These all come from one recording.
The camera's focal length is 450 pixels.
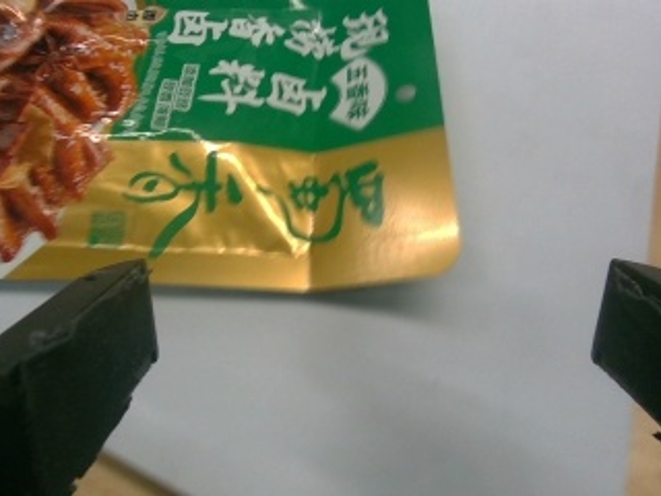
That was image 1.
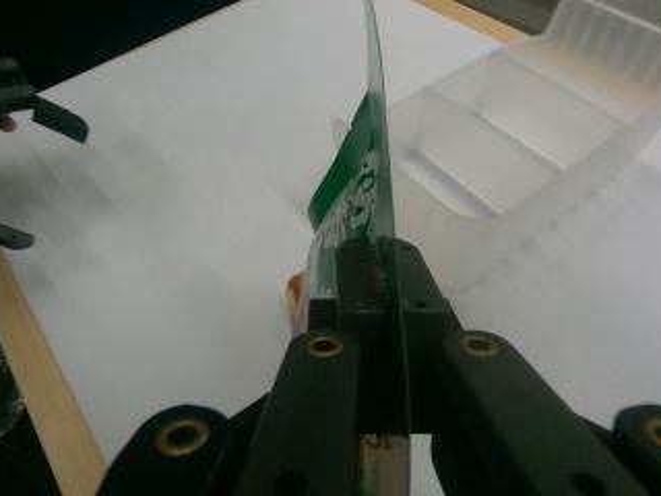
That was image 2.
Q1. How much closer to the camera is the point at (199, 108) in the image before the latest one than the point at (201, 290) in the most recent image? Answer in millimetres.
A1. 141 mm

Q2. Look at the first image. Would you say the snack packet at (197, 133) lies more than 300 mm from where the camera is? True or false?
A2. False

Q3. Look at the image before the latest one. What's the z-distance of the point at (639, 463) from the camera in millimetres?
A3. 144 mm

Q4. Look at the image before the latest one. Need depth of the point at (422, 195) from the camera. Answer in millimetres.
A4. 160 mm

